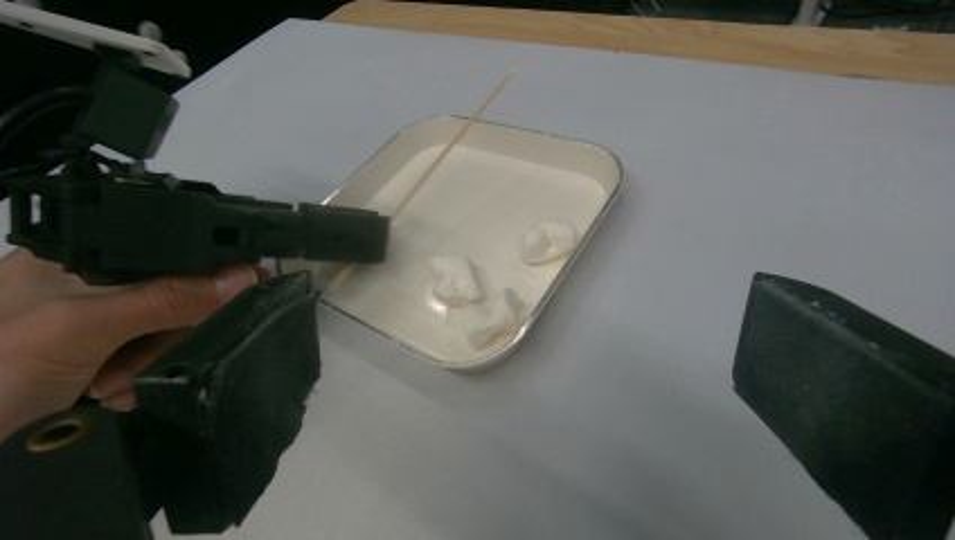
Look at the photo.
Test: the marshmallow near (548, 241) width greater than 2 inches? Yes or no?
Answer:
no
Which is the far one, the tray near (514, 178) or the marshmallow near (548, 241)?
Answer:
tray
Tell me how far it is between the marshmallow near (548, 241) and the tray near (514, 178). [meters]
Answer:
0.063
